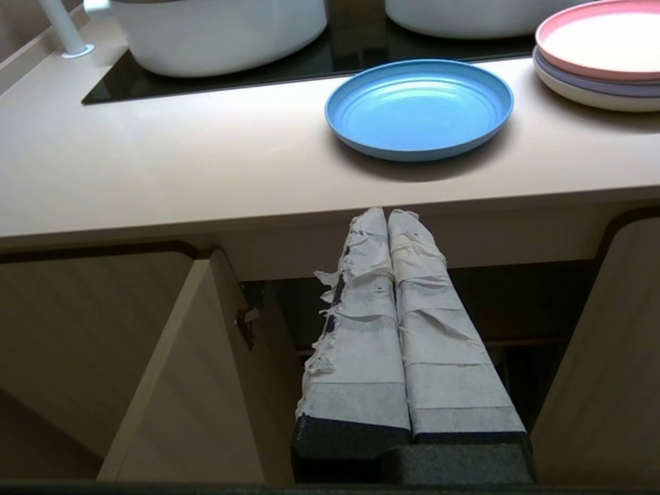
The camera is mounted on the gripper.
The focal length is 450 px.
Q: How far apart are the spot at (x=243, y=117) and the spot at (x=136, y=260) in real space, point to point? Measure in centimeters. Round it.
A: Approximately 22 cm.
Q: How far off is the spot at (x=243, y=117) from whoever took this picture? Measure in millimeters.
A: 554 mm, roughly.
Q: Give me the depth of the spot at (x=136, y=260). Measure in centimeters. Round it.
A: 45 cm.
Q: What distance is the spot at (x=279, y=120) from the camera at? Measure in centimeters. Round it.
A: Estimated at 54 cm.
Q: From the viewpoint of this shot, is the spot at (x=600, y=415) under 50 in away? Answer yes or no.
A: Yes
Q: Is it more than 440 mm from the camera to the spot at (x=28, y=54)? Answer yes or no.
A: Yes
